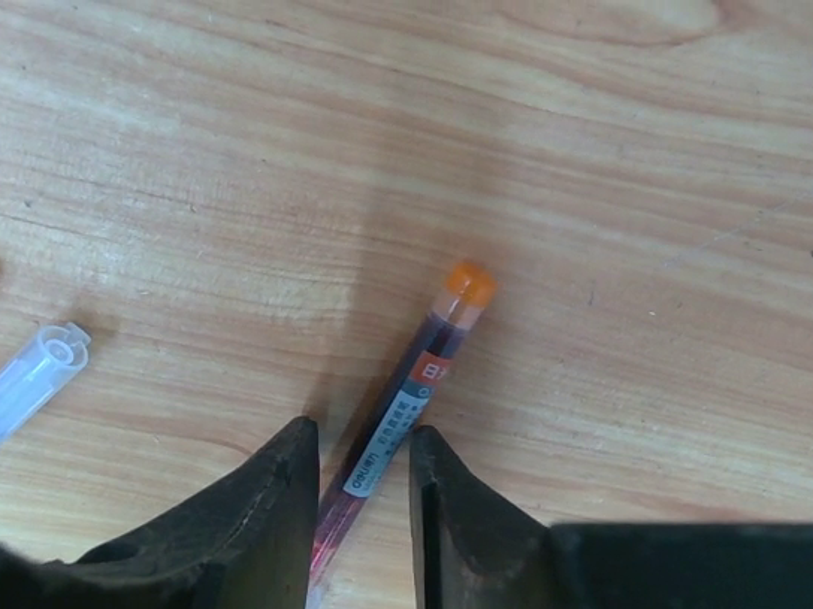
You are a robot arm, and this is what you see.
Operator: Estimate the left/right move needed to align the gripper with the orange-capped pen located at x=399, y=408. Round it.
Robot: right by 1 centimeter
